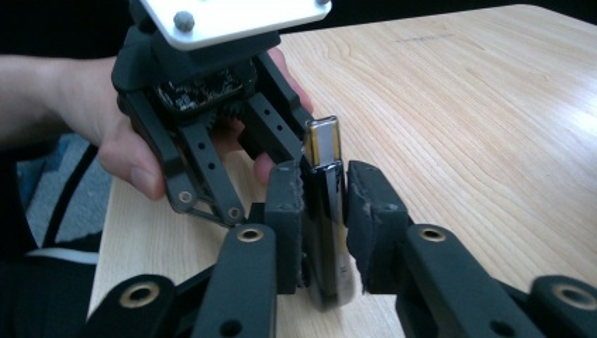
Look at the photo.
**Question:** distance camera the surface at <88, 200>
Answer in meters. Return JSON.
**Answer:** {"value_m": 1.116}

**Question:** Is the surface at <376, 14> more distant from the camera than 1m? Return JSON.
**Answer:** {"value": false}

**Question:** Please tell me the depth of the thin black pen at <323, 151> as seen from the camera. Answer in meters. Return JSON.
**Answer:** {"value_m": 0.092}

